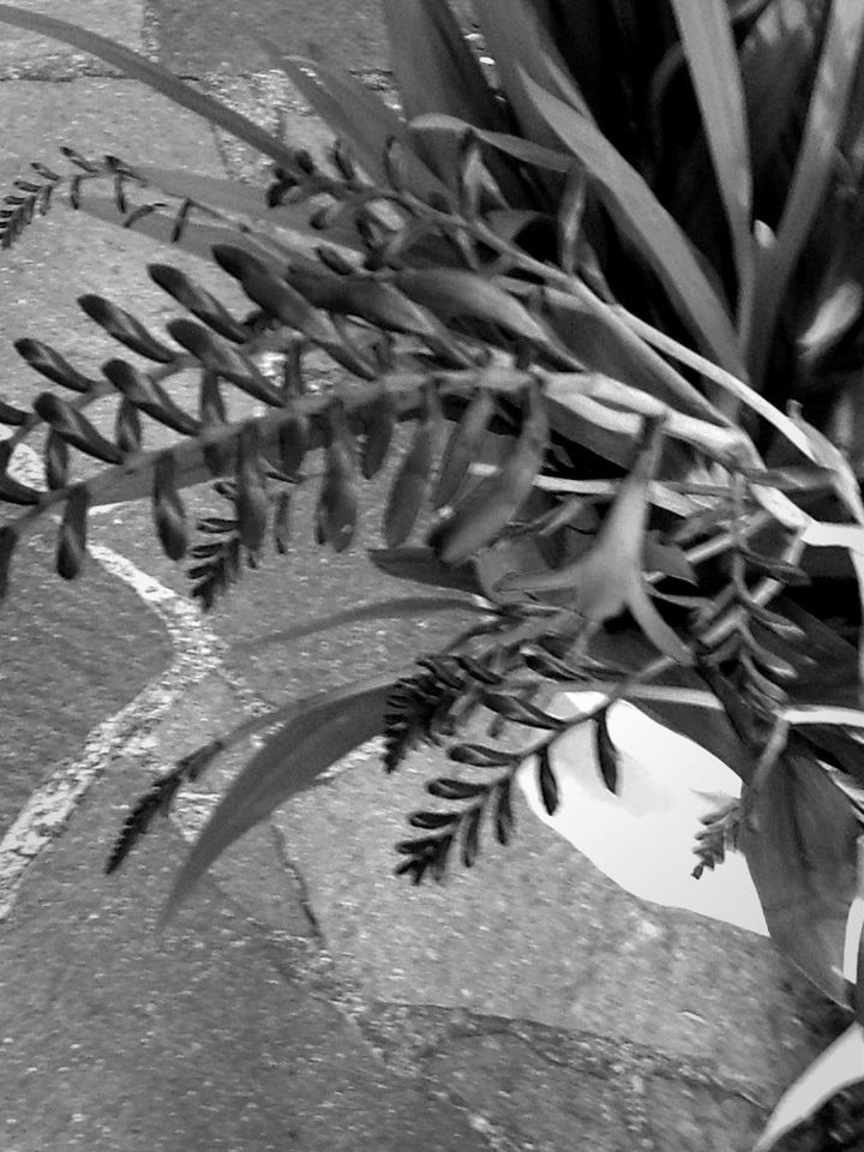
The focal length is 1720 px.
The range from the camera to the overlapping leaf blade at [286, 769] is 22.1 inches.
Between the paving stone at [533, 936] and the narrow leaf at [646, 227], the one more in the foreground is the narrow leaf.
